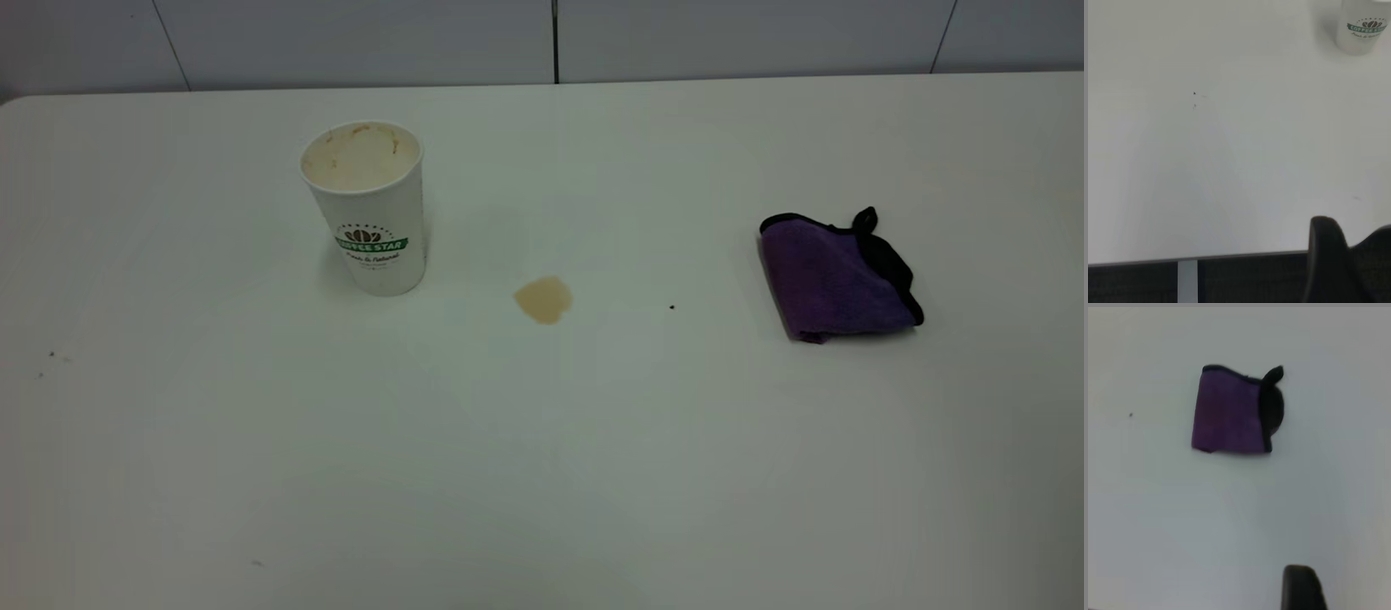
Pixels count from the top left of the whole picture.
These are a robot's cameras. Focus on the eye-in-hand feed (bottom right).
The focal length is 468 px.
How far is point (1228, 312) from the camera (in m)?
0.68
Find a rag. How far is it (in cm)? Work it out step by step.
Position in the image: (1230, 420)
Edge pixels: (1196, 409), (1284, 410)
Apparent size = √((1284 - 1196)² + (410 - 409)²) = 88 px
Actual size ≈ 11.4 cm
Distance from the camera = focal length × actual size / apparent size = 468 × 11.4 / 88 = 60.6 cm
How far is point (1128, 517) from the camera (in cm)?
52.5
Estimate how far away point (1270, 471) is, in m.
0.55
